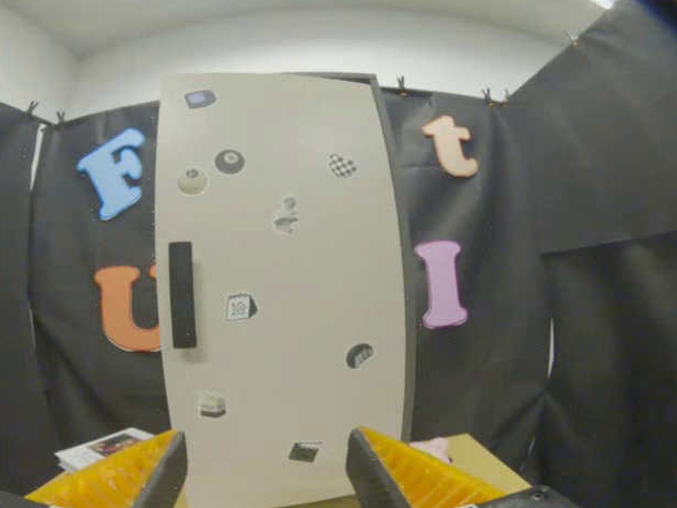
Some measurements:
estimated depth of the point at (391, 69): 138 centimetres
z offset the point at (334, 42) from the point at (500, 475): 87 centimetres
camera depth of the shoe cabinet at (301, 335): 42 centimetres
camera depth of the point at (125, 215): 100 centimetres
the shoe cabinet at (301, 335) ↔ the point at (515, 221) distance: 101 centimetres
